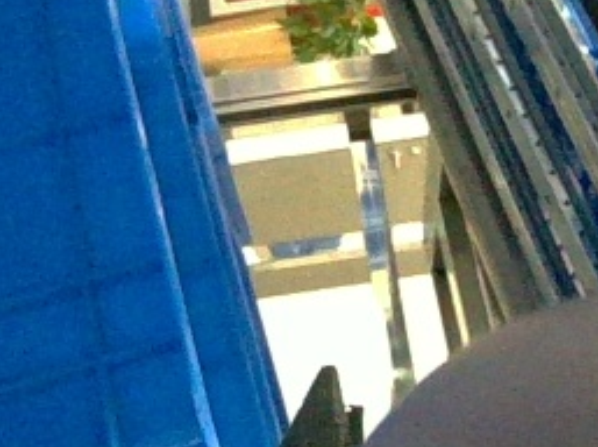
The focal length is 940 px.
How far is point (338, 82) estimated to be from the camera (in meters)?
1.281

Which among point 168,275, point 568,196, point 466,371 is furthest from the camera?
point 568,196

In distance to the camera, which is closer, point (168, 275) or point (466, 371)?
point (466, 371)

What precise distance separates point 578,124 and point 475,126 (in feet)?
1.011

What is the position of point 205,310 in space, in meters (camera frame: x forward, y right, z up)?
(0.625, -0.061, -0.058)

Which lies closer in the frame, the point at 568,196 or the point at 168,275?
the point at 168,275

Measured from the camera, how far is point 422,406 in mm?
79

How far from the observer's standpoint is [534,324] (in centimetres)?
8.0

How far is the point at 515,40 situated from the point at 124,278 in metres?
0.810

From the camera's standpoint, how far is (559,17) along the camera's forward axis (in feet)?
2.886

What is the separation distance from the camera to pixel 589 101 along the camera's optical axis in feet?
2.829

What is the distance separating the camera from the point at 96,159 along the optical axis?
32.8 cm

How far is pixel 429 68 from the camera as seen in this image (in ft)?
4.227

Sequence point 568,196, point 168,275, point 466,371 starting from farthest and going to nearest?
1. point 568,196
2. point 168,275
3. point 466,371

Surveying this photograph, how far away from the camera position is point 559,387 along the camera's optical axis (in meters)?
0.073

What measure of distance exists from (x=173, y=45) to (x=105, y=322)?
44.6cm

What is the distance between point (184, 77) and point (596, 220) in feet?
1.503

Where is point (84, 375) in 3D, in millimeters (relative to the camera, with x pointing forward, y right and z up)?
(293, -66, -47)

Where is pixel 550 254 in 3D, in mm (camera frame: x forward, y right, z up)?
(1070, 289, -36)

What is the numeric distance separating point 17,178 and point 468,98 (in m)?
0.925

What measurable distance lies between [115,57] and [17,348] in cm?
11.6

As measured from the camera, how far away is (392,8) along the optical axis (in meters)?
1.327
